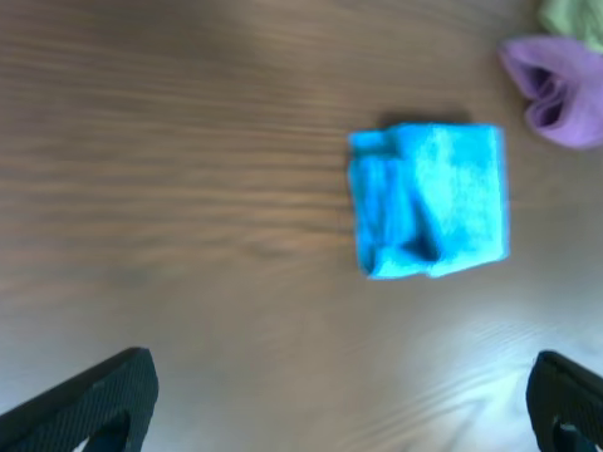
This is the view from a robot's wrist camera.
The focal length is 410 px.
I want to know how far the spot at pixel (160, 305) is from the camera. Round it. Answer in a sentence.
In this image, the depth of the spot at pixel (160, 305) is roughly 24 cm.
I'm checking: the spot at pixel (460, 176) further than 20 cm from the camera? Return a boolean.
True
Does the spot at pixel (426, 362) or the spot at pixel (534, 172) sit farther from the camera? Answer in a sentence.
For the spot at pixel (426, 362) versus the spot at pixel (534, 172), the deeper object is the spot at pixel (534, 172).
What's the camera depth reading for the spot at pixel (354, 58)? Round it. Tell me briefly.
The depth of the spot at pixel (354, 58) is 33 cm.
